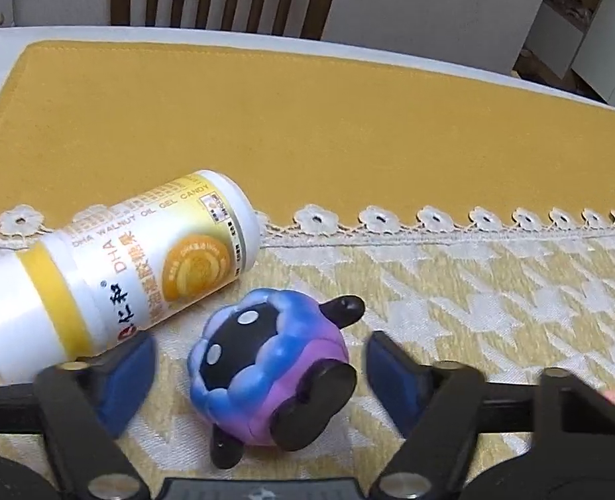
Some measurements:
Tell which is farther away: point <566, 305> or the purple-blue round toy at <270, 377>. point <566, 305>
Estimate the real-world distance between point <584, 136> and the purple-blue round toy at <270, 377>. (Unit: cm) 40.2
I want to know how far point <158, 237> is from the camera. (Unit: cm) 16.0
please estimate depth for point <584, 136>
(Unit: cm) 40.0
